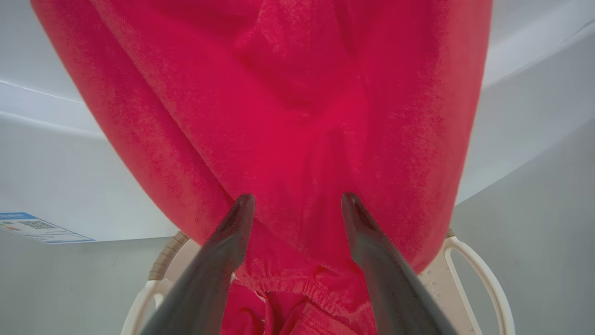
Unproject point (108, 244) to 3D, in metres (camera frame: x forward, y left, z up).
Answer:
(0.324, 0.280, -0.124)

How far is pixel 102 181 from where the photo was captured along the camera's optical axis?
180mm

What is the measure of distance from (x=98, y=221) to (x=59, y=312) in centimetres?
15.8

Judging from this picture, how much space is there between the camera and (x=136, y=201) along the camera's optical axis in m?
0.222

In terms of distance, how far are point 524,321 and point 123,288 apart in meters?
0.559

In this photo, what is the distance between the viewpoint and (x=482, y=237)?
0.359 m

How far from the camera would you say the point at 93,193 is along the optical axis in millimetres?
193

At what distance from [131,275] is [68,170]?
0.719 ft

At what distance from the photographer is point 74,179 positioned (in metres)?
0.170

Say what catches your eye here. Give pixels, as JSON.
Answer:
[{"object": "blue sticker", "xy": [37, 228]}]

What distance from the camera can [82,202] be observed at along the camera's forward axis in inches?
8.07

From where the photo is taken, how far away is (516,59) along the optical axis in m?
0.114

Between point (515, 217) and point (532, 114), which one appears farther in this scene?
point (515, 217)

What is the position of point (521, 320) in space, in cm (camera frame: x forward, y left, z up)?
(29.5, -31.7, -22.5)

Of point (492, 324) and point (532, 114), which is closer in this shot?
point (532, 114)

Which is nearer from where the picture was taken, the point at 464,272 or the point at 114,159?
the point at 114,159

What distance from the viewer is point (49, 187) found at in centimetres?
17.4

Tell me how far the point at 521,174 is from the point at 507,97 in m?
0.435
